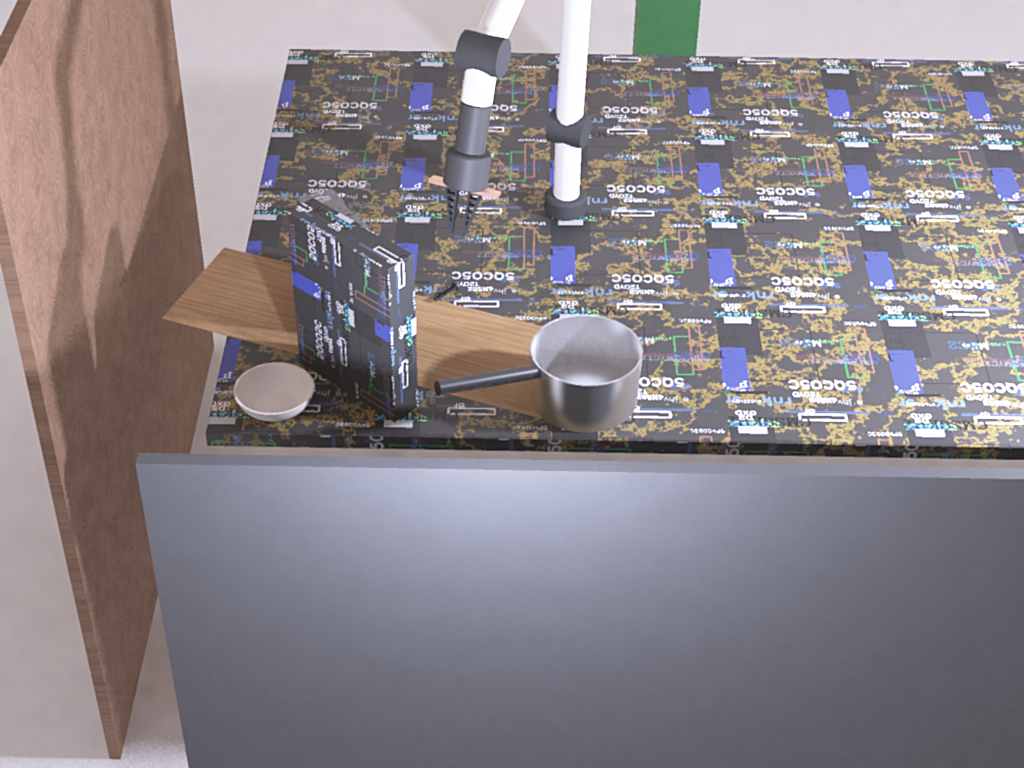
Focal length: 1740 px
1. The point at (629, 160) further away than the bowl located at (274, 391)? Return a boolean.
True
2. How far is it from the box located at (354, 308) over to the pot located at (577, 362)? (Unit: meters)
0.39 m
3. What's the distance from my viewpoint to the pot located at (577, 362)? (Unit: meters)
2.75 m
